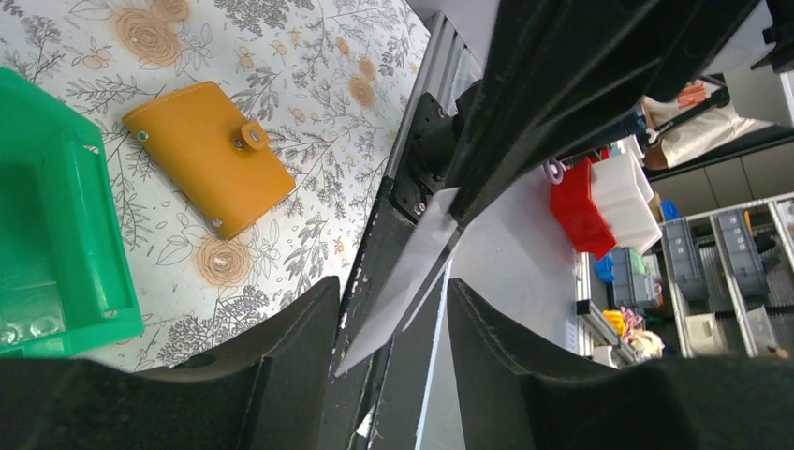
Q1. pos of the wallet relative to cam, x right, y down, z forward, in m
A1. (-0.138, -0.062, 0.286)

